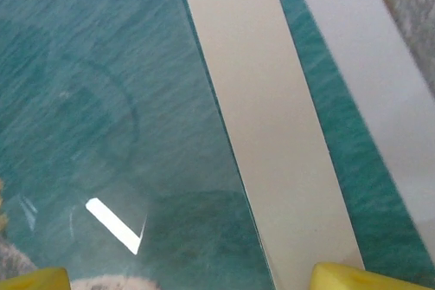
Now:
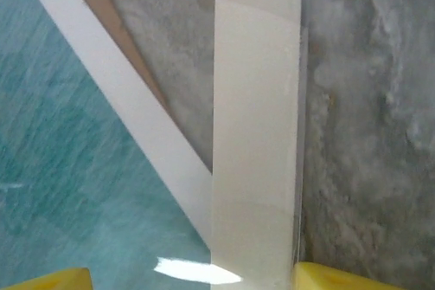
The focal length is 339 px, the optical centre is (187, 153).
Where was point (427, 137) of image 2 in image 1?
out of view
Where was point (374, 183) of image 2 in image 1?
out of view
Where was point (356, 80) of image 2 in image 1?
out of view
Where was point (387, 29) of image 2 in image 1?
out of view
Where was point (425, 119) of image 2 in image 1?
out of view
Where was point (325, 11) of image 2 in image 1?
out of view
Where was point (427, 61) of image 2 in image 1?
out of view
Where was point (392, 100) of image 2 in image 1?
out of view
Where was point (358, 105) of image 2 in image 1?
out of view
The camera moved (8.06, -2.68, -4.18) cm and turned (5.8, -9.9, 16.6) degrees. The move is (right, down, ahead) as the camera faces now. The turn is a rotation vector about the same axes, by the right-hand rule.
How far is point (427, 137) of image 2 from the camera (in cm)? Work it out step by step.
In image 1: out of view, so can't triangulate
Estimated depth ~ 8.0 cm
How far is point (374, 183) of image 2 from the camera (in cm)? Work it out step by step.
In image 1: out of view, so can't triangulate
Estimated depth ~ 8.6 cm
